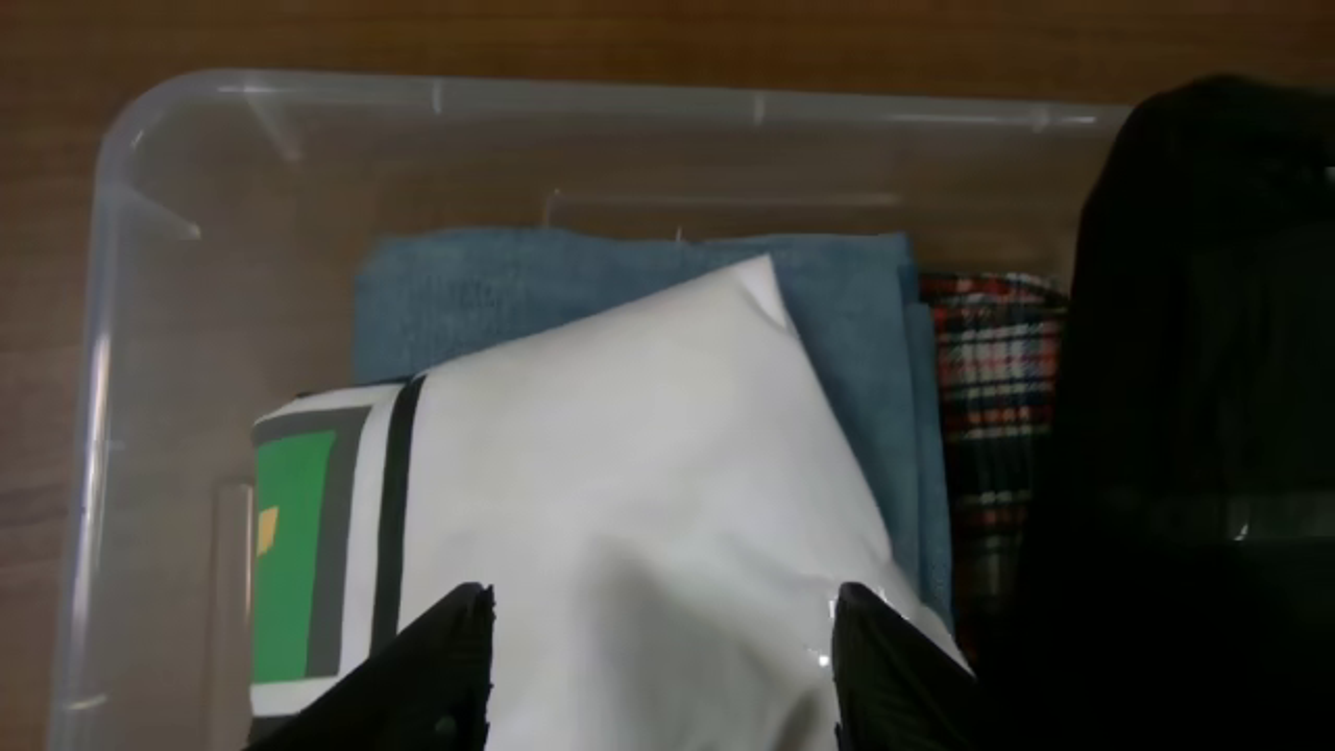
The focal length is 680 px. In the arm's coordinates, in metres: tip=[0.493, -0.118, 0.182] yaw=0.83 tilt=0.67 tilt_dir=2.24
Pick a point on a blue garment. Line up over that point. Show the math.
Blue garment: pixel (524, 295)
Going straight down, the gripper lands at: (634, 582)
Error right in the image ≈ -0.028 m
Error up in the image ≈ 0.069 m
Image right, in the arm's axes = (cos(yaw), sin(yaw)) = (cos(0.83), sin(0.83)) = (0.675, 0.738)
Image up, in the arm's axes = (-sin(yaw), cos(yaw)) = (-0.738, 0.675)
Move = error right × image right + error up × image up = -0.028 × (0.675, 0.738) + 0.069 × (-0.738, 0.675) = (-0.070, 0.026) m
Goal = tip + move = (0.493, -0.118) + (-0.070, 0.026) = (0.423, -0.092) m
Length of the move = √((-0.070)² + 0.026²) = 0.075 m
Already lined up (within 0.02 m)? 0.075 ≥ 0.02, so no
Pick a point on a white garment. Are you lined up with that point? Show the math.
White garment: pixel (628, 459)
Going straight down, the gripper lands at: (634, 582)
Error right in the image ≈ -0.002 m
Error up in the image ≈ 0.026 m
Image right, in the arm's axes = (cos(yaw), sin(yaw)) = (cos(0.83), sin(0.83)) = (0.675, 0.738)
Image up, in the arm's axes = (-sin(yaw), cos(yaw)) = (-0.738, 0.675)
Move = error right × image right + error up × image up = -0.002 × (0.675, 0.738) + 0.026 × (-0.738, 0.675) = (-0.021, 0.016) m
Goal = tip + move = (0.493, -0.118) + (-0.021, 0.016) = (0.472, -0.102) m
Length of the move = √((-0.021)² + 0.016²) = 0.026 m
Lined up (within 0.02 m)? 0.026 ≥ 0.02, so no
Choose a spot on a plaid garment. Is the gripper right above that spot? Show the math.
Plaid garment: pixel (991, 397)
Going straight down, the gripper lands at: (634, 582)
Error right in the image ≈ 0.130 m
Error up in the image ≈ 0.055 m
Image right, in the arm's axes = (cos(yaw), sin(yaw)) = (cos(0.83), sin(0.83)) = (0.675, 0.738)
Image up, in the arm's axes = (-sin(yaw), cos(yaw)) = (-0.738, 0.675)
Move = error right × image right + error up × image up = 0.130 × (0.675, 0.738) + 0.055 × (-0.738, 0.675) = (0.047, 0.133) m
Goal = tip + move = (0.493, -0.118) + (0.047, 0.133) = (0.540, 0.015) m
Length of the move = √(0.047² + 0.133²) = 0.141 m
Lined up (within 0.02 m)? 0.141 ≥ 0.02, so no
